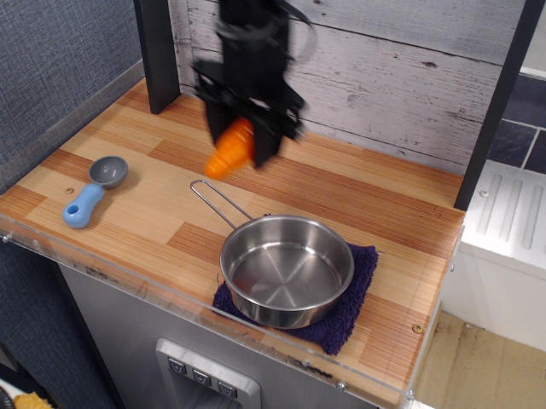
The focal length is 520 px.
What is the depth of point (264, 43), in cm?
35.4
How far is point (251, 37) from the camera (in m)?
0.336
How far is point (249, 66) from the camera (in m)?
0.354
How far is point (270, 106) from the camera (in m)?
0.379
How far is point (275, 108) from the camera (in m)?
0.377
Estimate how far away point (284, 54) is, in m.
0.380
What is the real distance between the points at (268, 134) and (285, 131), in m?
0.013
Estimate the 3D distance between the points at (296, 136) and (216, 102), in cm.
6.9
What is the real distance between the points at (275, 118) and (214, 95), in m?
0.055
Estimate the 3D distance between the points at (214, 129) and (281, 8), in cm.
11.1
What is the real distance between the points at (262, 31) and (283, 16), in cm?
3.5
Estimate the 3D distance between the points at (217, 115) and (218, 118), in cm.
0.4
